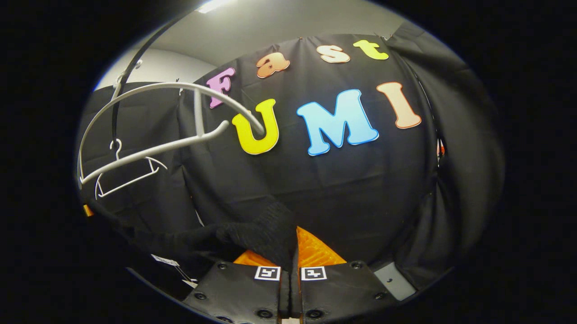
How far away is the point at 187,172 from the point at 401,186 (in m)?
1.29

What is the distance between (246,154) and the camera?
75.7 centimetres

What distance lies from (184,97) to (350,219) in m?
1.56

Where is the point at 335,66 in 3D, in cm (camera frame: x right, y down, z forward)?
(25.4, -62.4, 59.2)

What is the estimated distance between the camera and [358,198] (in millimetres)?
603

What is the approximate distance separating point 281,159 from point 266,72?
0.65 metres

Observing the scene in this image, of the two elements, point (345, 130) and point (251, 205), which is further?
point (251, 205)

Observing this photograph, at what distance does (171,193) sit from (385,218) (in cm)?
129.5

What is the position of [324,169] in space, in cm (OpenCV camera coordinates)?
(16.0, 2.0, 64.9)

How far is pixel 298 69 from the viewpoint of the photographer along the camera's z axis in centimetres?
66.6

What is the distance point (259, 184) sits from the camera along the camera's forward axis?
74.5cm

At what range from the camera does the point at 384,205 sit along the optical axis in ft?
1.85

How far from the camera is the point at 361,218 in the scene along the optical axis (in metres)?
0.60

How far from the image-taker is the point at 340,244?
633mm

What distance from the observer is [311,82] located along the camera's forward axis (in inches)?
25.40

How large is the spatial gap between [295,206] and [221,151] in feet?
1.82

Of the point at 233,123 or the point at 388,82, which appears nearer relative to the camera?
the point at 388,82

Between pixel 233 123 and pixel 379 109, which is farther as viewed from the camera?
pixel 233 123

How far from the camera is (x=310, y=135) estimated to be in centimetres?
66.5

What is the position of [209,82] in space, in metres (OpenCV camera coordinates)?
(-0.641, -0.758, 0.834)

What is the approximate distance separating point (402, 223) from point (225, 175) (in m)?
1.05
